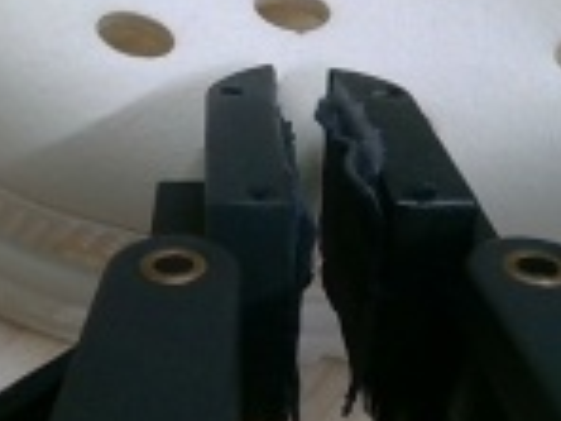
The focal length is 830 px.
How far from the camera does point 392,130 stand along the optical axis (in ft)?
0.290

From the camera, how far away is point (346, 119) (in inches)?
3.70

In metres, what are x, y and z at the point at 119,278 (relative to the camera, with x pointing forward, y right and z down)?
(0.072, -0.014, 0.006)

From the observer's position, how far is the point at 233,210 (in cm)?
7.7

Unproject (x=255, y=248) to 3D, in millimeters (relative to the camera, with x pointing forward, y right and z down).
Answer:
(78, -2, 3)

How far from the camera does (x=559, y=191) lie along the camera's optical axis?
10.3 centimetres

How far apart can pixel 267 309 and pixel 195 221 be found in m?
0.013

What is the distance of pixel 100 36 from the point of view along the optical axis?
0.106m

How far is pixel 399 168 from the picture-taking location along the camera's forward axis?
0.083 metres

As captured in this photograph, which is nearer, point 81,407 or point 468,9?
point 81,407

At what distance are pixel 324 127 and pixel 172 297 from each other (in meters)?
0.035

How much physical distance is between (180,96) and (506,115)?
1.60 inches

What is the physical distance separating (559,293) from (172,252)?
0.110 ft

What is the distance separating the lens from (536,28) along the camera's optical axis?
0.112m

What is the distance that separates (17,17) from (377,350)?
0.062 m

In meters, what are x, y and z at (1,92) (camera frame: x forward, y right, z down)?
(0.103, -0.036, -0.015)

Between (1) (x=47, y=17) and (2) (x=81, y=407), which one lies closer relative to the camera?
(2) (x=81, y=407)

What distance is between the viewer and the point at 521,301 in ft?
0.235

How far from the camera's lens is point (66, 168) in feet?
0.350
